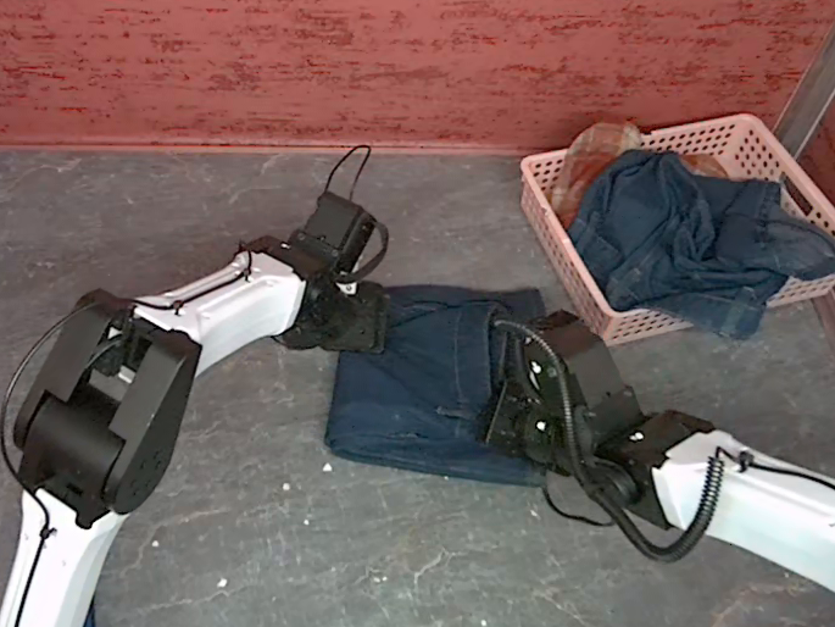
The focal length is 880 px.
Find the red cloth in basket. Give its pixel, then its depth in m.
(600, 140), 1.110 m
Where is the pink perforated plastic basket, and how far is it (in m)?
(749, 153), 1.189 m
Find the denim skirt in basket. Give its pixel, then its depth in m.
(658, 232), 1.040 m
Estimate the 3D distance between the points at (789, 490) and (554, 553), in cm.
37.8
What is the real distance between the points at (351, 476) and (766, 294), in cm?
48.3
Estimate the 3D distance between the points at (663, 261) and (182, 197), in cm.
61.5
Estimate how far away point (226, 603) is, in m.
0.850
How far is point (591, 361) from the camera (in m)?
0.704
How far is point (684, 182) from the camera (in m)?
1.059
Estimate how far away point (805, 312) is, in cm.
108.5
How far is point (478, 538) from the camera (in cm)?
89.4
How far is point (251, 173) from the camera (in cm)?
121.9
